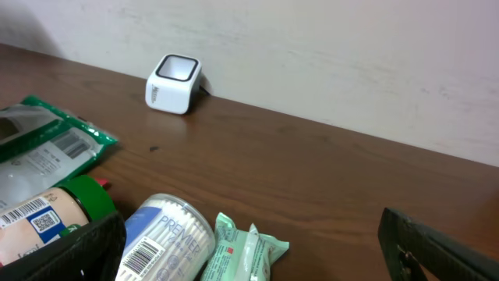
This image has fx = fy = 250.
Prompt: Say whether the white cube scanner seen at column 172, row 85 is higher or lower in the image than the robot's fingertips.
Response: Higher

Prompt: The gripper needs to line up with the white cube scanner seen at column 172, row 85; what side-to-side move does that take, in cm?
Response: Left: 14.7 cm

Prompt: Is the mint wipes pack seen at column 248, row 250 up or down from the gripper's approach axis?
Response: Down

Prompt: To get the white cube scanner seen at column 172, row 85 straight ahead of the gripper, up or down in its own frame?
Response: Down

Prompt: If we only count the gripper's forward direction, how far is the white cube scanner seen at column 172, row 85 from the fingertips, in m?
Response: 0.414 m

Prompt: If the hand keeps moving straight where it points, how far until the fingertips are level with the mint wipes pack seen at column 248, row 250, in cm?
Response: 10.2 cm

